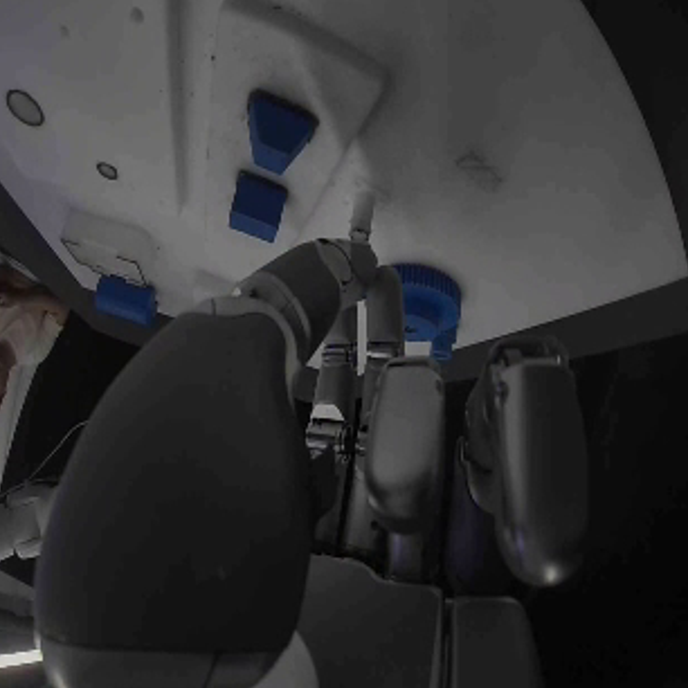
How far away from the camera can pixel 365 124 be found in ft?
0.333

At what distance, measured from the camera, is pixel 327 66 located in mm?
77

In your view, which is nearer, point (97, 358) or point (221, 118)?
point (221, 118)

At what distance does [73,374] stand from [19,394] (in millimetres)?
401

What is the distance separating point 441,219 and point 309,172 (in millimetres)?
61

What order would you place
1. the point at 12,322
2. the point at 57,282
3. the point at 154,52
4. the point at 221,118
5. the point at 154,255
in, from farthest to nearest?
the point at 12,322 → the point at 57,282 → the point at 154,255 → the point at 221,118 → the point at 154,52

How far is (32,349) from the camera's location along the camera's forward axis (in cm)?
98.9

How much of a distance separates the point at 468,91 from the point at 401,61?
0.072ft

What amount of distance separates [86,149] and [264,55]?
10.4 cm

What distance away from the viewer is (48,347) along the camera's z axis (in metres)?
1.071

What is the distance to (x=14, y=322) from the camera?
0.878 m

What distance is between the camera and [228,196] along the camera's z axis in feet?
0.430

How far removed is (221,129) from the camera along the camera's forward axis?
9.8 centimetres

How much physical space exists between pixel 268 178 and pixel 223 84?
0.134 feet

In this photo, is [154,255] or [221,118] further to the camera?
[154,255]

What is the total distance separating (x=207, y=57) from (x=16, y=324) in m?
1.695

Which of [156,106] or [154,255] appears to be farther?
[154,255]

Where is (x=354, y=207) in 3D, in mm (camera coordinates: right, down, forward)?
(6, -48, 133)

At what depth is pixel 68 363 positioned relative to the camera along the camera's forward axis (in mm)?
1167

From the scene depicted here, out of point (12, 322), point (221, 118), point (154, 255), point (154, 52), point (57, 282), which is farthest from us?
point (12, 322)

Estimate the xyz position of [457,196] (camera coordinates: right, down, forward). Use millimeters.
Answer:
(48, -49, 120)

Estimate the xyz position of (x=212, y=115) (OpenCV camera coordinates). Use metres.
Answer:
(-0.044, -0.068, 0.093)

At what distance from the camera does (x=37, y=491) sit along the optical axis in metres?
0.353
